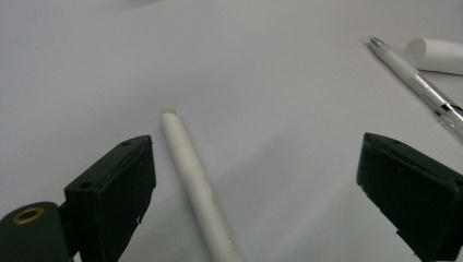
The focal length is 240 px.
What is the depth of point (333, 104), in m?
0.174
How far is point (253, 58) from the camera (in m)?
0.193
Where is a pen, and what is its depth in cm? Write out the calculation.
Location: (210, 217)
Endpoints: (187, 192), (208, 183)
Size in the image = sqrt((208 - 187)^2 + (192 - 183)^2) = 23 px
Actual size ≈ 1.2 cm
Depth = focal length * actual size / size in the image = 240 * 1.2 / 23 = 12.5 cm
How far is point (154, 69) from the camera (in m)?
0.177
